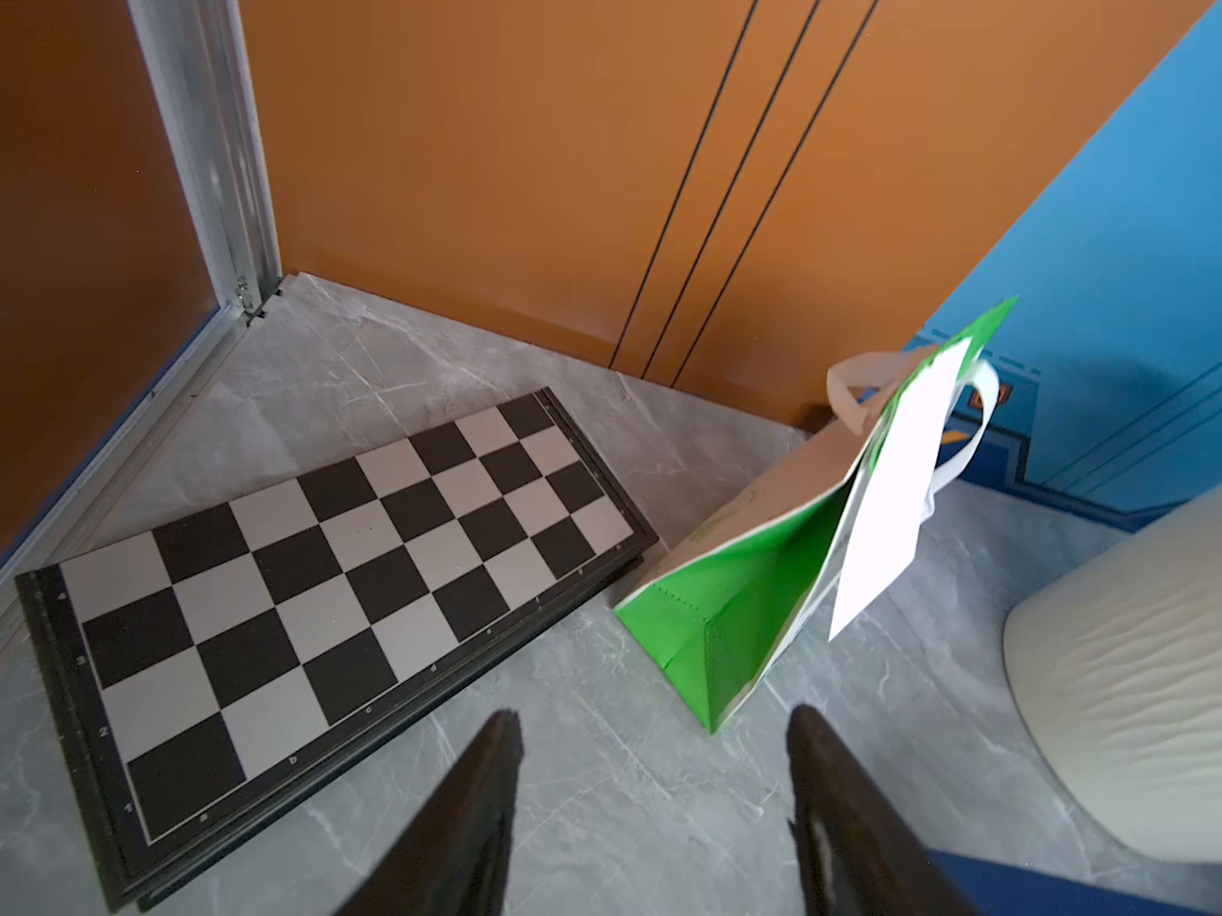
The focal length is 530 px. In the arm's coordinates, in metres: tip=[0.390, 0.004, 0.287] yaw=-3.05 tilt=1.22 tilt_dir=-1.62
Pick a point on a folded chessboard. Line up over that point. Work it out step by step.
Folded chessboard: pixel (346, 580)
Spot straight below the gripper: (475, 871)
Error right in the image ≈ -0.107 m
Error up in the image ≈ 0.123 m
Image right, in the arm's axes = (cos(yaw), sin(yaw)) = (cos(-3.05), sin(-3.05)) = (-0.996, -0.091)
Image up, in the arm's axes = (-sin(yaw), cos(yaw)) = (0.091, -0.996)
Move = error right * image right + error up * image up = -0.107 * (-0.996, -0.091) + 0.123 * (0.091, -0.996) = (0.118, -0.113) m
Target = tip + move = (0.390, 0.004) + (0.118, -0.113) = (0.508, -0.109) m
Length of the move = sqrt(0.118^2 + (-0.113)^2) = 0.163 m
Already lined up (within 0.02 m)? 0.163 >= 0.02, so no
